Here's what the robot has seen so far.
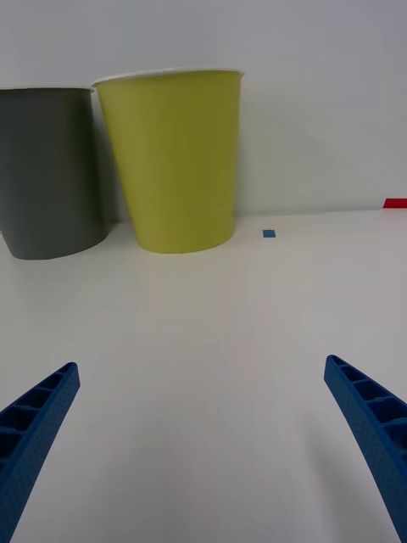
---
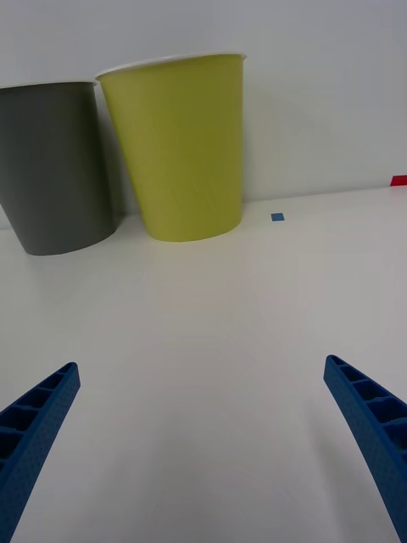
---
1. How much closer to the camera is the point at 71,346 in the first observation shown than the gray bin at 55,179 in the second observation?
16.2cm.
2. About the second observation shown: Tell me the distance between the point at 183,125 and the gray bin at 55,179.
Approximately 19.9cm.
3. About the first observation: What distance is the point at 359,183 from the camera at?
Approximately 59.8cm.
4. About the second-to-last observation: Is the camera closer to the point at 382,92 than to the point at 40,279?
No.
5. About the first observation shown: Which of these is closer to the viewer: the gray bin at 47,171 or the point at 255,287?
The point at 255,287.
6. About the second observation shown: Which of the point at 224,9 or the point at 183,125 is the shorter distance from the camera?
The point at 183,125.
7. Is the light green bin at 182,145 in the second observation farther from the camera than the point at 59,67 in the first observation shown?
No.
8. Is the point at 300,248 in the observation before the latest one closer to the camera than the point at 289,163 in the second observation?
Yes.
